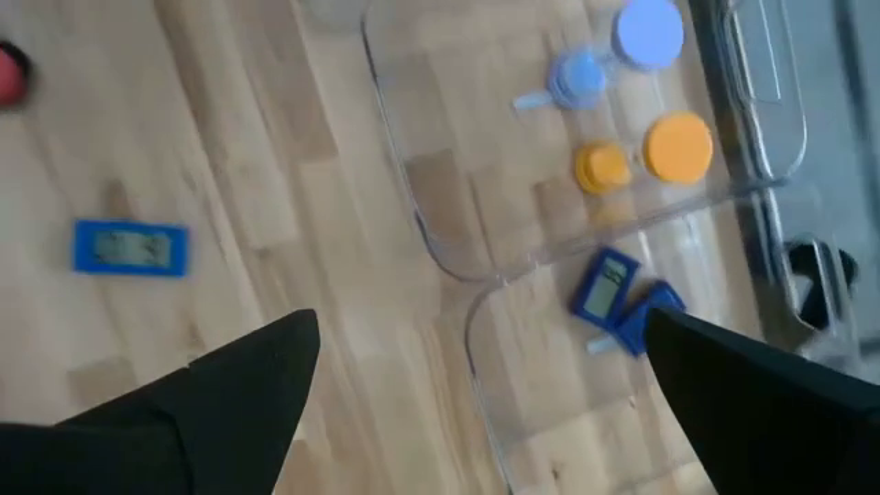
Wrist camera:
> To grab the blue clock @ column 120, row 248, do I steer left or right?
left
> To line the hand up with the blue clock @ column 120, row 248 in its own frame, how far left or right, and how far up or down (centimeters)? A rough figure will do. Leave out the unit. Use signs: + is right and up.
[-23, -5]
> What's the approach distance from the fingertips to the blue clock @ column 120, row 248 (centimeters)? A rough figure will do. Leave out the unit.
18
